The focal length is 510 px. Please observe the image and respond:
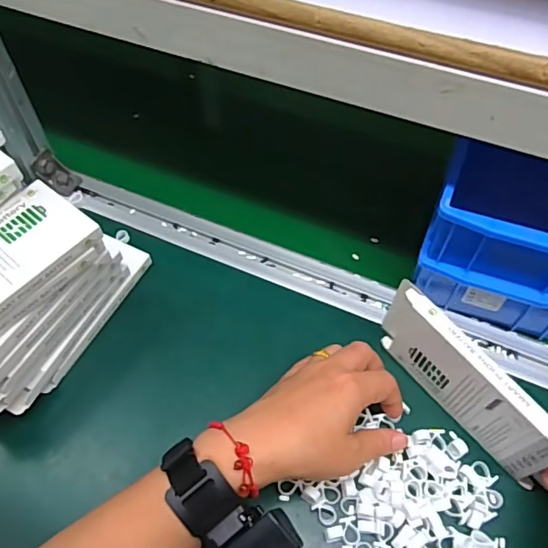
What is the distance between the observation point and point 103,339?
43.1cm

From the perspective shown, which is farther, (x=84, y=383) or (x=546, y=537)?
(x=84, y=383)

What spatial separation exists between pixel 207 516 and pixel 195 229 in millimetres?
298

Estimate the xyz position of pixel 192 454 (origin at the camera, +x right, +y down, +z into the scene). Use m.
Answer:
(-0.050, 0.111, 0.302)

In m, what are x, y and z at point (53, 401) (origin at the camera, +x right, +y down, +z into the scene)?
(-0.181, 0.105, 0.401)

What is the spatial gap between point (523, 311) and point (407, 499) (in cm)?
19.2

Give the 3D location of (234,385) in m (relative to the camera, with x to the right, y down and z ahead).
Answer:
(-0.033, 0.092, 0.411)

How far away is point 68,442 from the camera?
1.258ft

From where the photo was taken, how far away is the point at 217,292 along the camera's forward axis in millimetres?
466

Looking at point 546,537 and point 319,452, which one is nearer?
point 319,452

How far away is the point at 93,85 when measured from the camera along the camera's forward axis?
568 millimetres

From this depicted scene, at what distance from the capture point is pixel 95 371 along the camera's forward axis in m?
0.415

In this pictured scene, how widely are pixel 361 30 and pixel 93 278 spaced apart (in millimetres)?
258

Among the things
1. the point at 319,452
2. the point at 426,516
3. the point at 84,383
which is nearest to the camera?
the point at 319,452

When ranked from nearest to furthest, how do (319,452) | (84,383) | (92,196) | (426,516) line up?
(319,452) < (426,516) < (84,383) < (92,196)

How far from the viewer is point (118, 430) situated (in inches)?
15.20

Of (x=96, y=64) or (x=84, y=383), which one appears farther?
(x=96, y=64)

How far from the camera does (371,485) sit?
358 mm

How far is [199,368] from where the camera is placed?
0.420m

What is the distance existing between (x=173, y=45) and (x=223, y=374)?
249mm

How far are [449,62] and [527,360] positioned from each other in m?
0.263

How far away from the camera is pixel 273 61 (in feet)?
1.163

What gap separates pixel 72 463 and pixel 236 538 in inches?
5.90
